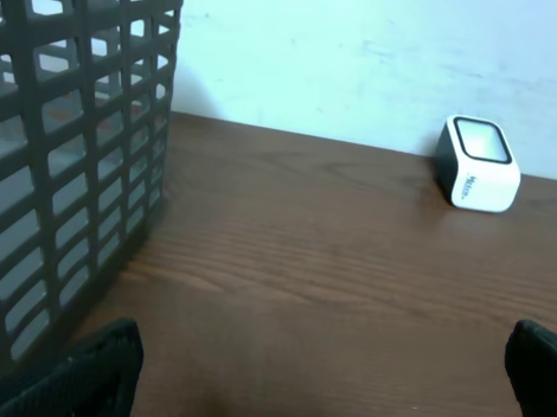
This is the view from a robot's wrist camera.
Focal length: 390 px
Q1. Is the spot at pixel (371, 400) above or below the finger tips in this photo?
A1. Below

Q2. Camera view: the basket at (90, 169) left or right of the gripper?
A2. Left

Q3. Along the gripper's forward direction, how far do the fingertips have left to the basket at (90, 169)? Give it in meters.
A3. 0.121 meters

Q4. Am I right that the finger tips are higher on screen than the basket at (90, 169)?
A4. No

